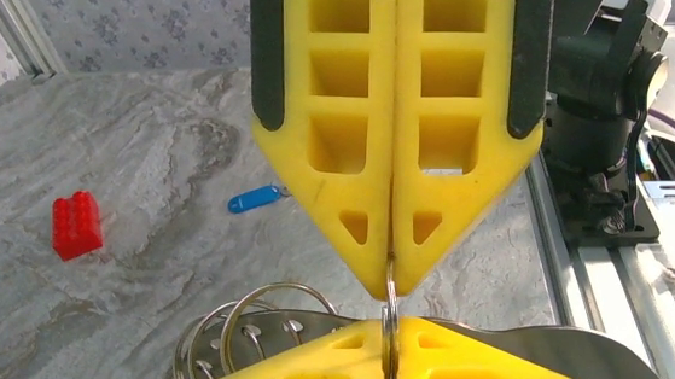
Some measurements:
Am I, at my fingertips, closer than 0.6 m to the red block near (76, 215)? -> yes
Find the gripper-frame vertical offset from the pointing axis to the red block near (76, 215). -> down: 0.142 m
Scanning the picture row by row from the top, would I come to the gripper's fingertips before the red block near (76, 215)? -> no
